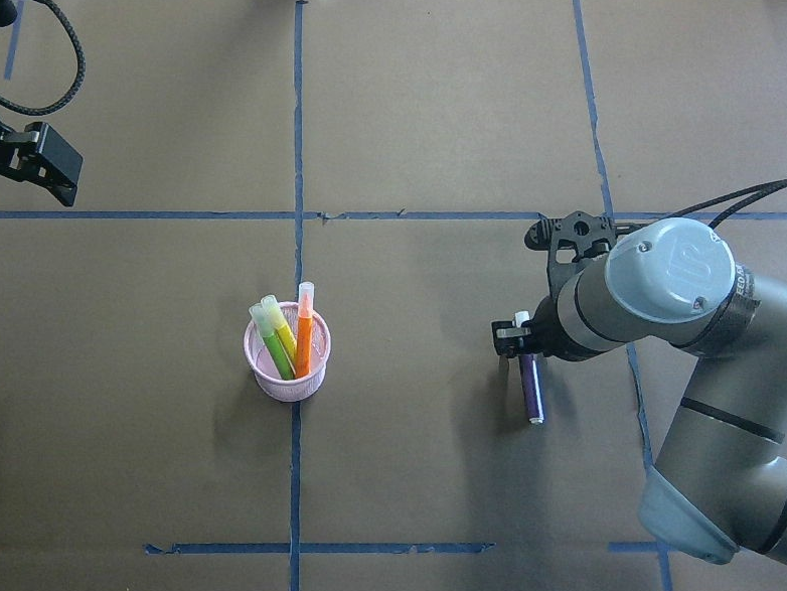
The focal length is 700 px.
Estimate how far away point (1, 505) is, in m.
0.77
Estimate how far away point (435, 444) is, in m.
0.80
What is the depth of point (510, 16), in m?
1.02
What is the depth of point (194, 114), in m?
0.95
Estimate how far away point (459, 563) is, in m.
0.75
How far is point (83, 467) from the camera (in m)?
0.79
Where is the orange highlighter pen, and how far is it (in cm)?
(304, 311), 74.1 cm
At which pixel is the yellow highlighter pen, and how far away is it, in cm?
(278, 317), 75.0 cm
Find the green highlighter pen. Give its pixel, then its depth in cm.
(259, 315), 73.6 cm
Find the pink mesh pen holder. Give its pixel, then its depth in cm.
(289, 310), 75.8 cm
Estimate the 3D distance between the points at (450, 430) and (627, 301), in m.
0.32
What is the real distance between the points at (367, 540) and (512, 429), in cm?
20.6
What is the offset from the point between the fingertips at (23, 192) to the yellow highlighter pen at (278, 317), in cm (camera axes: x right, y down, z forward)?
22.5, 11.6, 11.1
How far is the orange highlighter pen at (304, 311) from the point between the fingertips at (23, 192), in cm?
29.4
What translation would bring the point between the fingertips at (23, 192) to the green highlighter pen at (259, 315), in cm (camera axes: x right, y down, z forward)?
20.6, 11.4, 9.7
